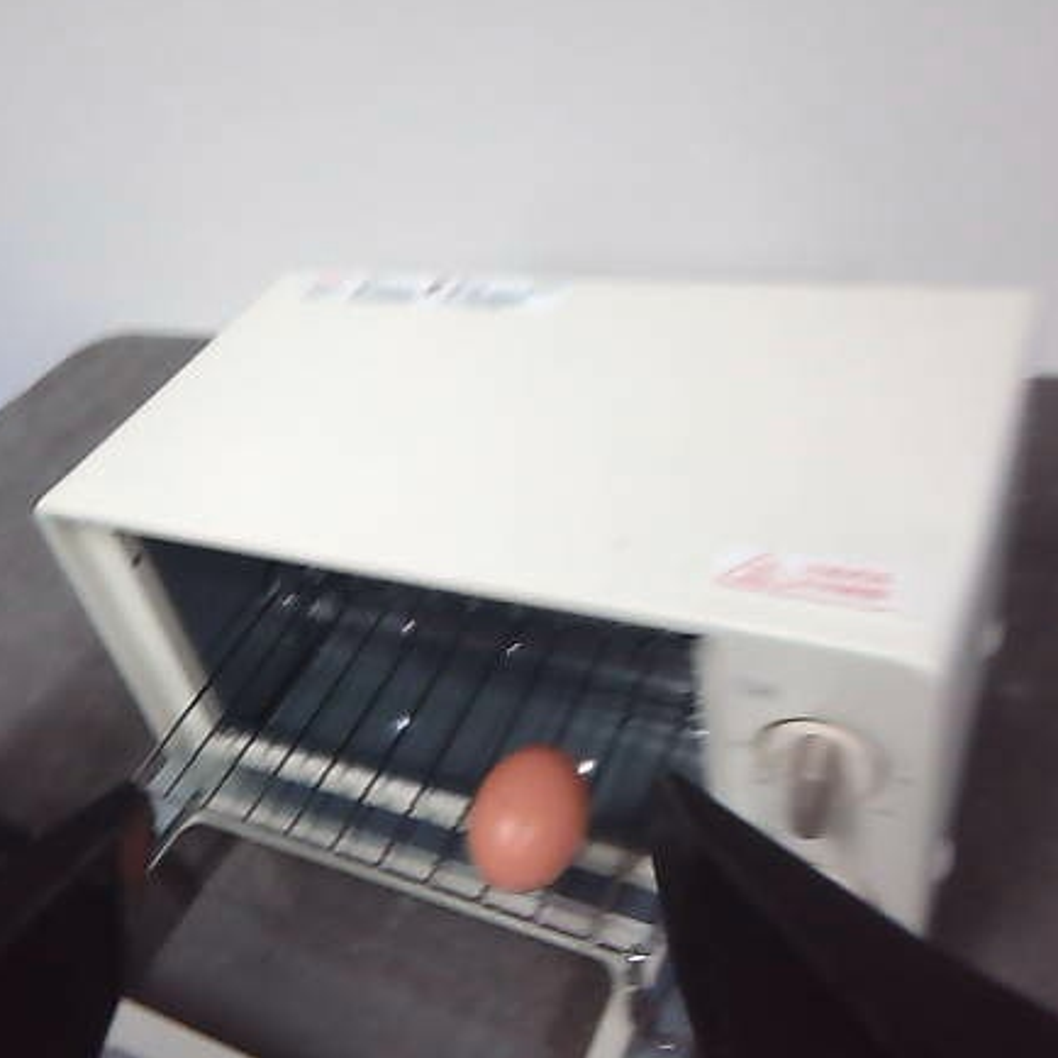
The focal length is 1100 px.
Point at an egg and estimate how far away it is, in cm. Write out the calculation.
Position in the image: (527, 827)
Opposite edges: (529, 747), (529, 888)
Size in the image = 888 - 747 = 141 px
Real size ≈ 5.5 cm
Depth = focal length · real size / size in the image = 1100 · 5.5 / 141 = 42.9 cm
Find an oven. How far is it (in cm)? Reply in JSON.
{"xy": [430, 527], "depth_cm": 39.7}
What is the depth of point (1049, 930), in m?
0.440
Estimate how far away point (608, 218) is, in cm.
76.4
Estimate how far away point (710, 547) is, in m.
0.357
